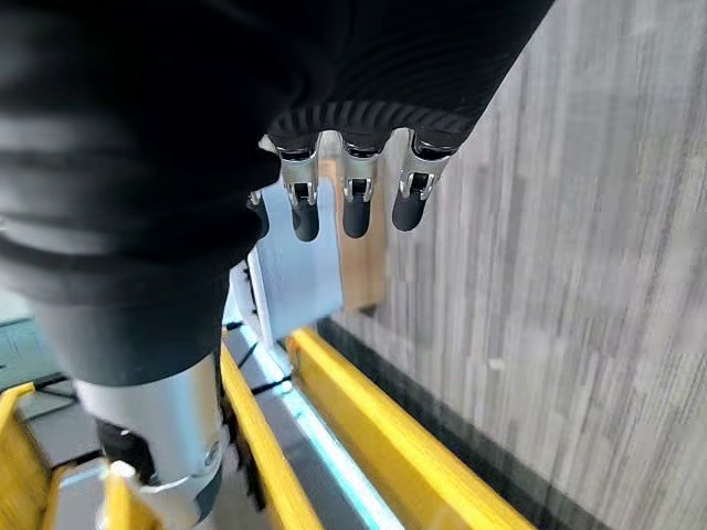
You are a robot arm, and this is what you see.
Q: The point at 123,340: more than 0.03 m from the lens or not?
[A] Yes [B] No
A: A
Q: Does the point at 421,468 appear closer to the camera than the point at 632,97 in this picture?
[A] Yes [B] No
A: B
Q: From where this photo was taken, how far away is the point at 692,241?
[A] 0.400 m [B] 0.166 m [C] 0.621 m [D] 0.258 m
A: A
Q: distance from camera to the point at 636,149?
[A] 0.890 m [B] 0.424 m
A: B
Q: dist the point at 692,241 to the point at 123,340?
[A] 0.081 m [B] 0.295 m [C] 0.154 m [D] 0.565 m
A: D
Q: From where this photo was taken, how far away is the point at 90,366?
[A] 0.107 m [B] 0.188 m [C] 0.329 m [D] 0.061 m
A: D
